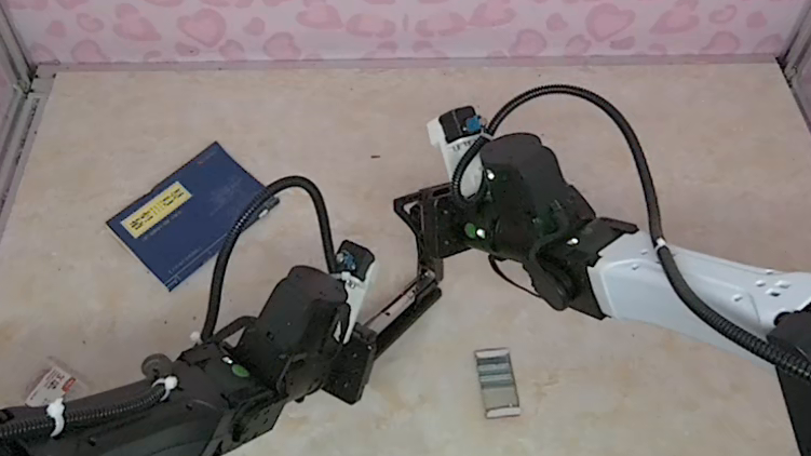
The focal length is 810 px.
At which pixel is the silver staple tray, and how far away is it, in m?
(496, 375), 0.915 m
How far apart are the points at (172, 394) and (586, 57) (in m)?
0.90
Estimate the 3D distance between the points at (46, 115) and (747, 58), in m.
1.07
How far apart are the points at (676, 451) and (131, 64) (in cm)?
91.4
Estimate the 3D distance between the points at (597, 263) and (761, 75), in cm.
74.1
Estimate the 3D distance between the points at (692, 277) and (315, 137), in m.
0.65
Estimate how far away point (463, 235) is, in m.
0.80
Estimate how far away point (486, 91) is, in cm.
119.9
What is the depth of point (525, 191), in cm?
70.7
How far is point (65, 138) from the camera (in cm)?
115.4
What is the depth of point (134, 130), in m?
1.16
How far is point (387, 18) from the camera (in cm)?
120.2
